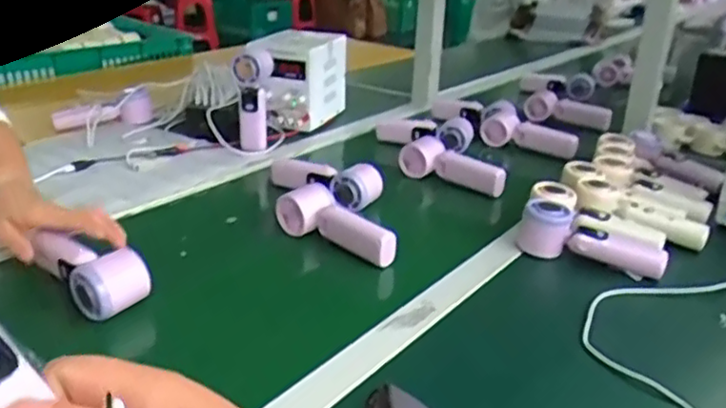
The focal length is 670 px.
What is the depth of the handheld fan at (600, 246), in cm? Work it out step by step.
Opposite edges: (519, 224), (668, 261)
True size ≈ 18.6 cm
Apparent size = sqrt((668 - 519)^2 + (261 - 224)^2) = 154 px
Distance from the camera = focal length * true size / apparent size = 670 * 18.6 / 154 = 80.9 cm
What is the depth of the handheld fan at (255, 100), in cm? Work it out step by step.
Opposite edges: (250, 50), (262, 151)
True size ≈ 17.0 cm
Apparent size = sqrt((262 - 250)^2 + (151 - 50)^2) = 102 px
Distance from the camera = focal length * true size / apparent size = 670 * 17.0 / 102 = 111.7 cm
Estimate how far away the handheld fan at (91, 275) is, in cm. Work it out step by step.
Opposite edges: (35, 263), (146, 263)
True size ≈ 11.3 cm
Apparent size = 146 - 35 = 111 px
Distance from the camera = focal length * true size / apparent size = 670 * 11.3 / 111 = 68.2 cm
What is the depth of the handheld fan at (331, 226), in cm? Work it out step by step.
Opposite edges: (277, 199), (397, 242)
True size ≈ 15.2 cm
Apparent size = sqrt((397 - 277)^2 + (242 - 199)^2) = 127 px
Distance from the camera = focal length * true size / apparent size = 670 * 15.2 / 127 = 80.2 cm
